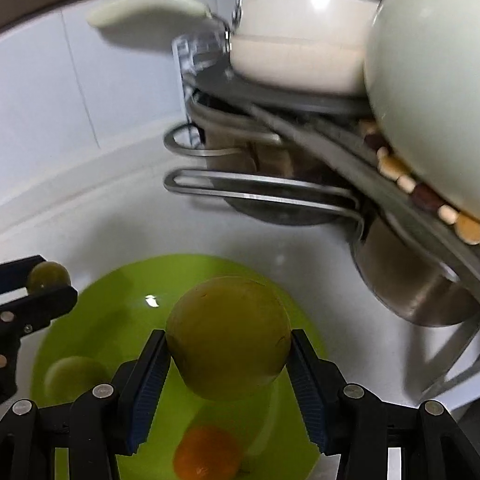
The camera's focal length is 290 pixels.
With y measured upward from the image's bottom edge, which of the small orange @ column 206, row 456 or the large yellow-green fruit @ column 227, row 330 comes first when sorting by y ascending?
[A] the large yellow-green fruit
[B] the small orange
[B] the small orange
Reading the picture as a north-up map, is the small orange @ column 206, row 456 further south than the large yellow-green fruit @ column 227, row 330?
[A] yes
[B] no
[A] yes
